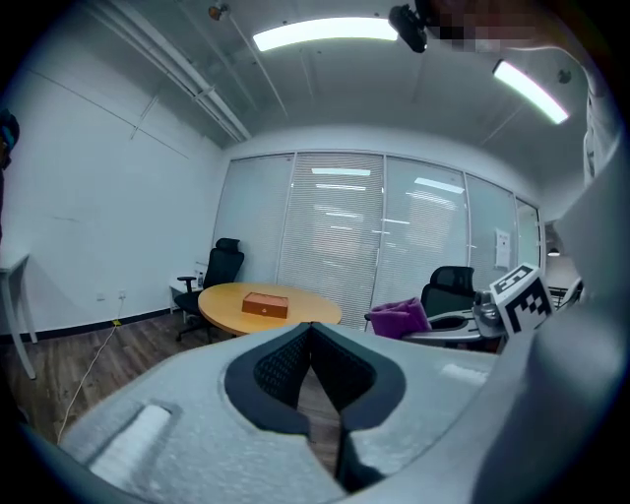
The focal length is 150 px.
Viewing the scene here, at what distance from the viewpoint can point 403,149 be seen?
60.30 inches

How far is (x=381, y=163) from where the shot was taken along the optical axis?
1584 mm

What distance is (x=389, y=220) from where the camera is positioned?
1524mm

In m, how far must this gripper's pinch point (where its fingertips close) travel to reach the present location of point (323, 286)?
1.557

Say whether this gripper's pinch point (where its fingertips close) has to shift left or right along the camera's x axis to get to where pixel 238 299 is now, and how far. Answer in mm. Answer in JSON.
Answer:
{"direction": "left", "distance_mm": 512}

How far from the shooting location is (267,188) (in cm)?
186.3

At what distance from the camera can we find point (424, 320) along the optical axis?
0.560 feet

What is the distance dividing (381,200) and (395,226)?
0.340 metres

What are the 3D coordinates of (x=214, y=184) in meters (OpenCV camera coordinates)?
(-1.619, -1.056, 2.044)

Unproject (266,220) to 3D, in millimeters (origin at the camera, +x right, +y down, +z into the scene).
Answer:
(-607, -376, 1833)

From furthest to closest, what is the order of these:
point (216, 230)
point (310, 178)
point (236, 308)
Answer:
point (216, 230) → point (310, 178) → point (236, 308)

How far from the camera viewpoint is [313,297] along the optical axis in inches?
50.70

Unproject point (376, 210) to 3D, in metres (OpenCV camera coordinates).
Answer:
(0.702, -0.440, 1.564)

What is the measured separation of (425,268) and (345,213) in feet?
3.596

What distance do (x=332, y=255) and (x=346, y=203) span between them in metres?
0.619

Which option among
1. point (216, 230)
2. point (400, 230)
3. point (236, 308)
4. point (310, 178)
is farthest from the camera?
point (216, 230)

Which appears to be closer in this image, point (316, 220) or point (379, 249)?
point (379, 249)

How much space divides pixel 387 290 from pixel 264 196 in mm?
1891

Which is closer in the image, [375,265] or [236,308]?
[236,308]

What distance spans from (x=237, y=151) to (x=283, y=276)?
2.144 meters

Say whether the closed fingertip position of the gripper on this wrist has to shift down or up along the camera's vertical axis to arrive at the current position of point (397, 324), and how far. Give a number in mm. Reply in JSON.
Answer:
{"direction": "down", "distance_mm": 50}

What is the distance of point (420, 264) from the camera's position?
1.416 metres

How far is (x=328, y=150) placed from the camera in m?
1.712

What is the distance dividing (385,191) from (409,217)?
1.324 feet

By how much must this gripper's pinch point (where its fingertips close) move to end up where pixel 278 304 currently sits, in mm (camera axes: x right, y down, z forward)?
(-205, 253, 672)

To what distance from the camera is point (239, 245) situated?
1892mm

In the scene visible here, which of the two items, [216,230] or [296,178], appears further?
[216,230]
